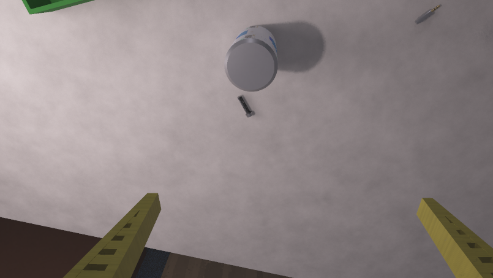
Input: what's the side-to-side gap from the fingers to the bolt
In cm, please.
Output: left: 4.4
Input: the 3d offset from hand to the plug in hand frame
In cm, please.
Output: right: 22.4; up: 3.5; forward: 36.3
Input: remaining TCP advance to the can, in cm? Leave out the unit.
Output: 25.4
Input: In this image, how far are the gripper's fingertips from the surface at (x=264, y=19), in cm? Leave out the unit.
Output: 37.7
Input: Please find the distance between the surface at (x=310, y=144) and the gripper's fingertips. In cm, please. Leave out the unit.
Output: 42.7
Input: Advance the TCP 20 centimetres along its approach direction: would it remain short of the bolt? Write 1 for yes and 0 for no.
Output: 1
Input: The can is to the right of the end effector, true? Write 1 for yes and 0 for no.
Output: 0
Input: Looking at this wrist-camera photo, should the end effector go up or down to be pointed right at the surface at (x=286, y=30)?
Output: up
